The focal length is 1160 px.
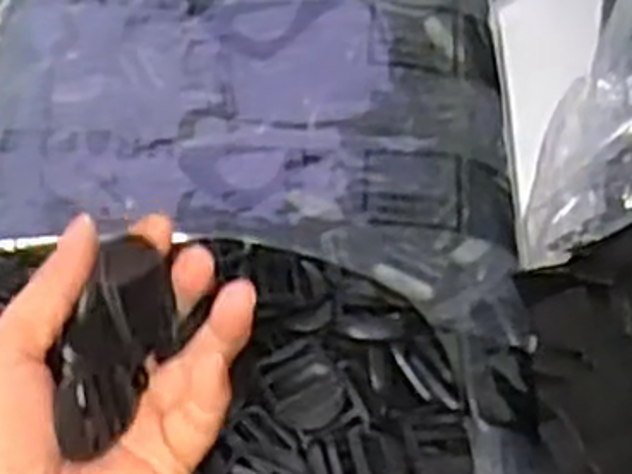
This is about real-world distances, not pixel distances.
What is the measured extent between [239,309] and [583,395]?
168mm

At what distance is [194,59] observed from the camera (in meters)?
0.575

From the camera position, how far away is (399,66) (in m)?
0.576

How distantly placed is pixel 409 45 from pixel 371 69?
22 millimetres

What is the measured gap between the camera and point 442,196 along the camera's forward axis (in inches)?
20.91

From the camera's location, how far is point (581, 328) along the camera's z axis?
494 mm

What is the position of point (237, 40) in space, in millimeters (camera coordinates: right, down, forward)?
(-40, -97, 580)

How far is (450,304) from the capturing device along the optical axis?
0.505 meters

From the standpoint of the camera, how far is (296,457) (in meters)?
0.463

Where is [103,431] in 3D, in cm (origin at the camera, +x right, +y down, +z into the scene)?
(-7.3, 6.7, 38.8)

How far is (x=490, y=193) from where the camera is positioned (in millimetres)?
537

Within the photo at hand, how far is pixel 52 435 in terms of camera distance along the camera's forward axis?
368 mm

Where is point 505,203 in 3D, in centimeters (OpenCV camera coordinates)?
(8.5, -1.4, 53.9)

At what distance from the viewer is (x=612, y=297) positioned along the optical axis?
1.622 ft
